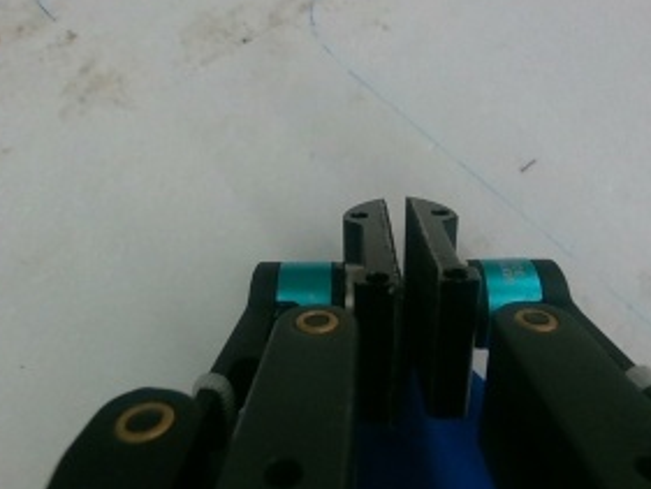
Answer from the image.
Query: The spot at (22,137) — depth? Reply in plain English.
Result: The distance from the camera to the spot at (22,137) is 137 millimetres.
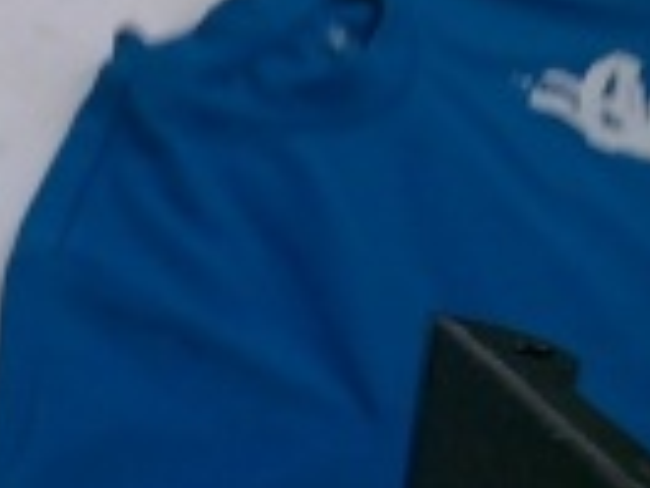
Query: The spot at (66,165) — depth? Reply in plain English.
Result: The distance from the camera to the spot at (66,165) is 272 millimetres.
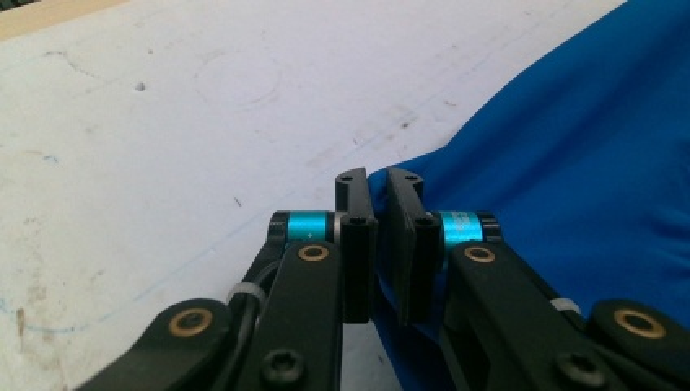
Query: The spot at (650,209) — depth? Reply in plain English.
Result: The distance from the camera to the spot at (650,209) is 152 millimetres.
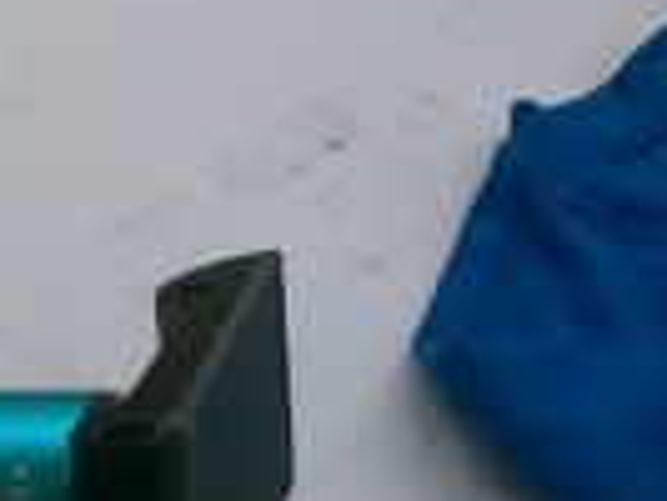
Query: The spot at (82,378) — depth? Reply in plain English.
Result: The distance from the camera to the spot at (82,378) is 210 millimetres.
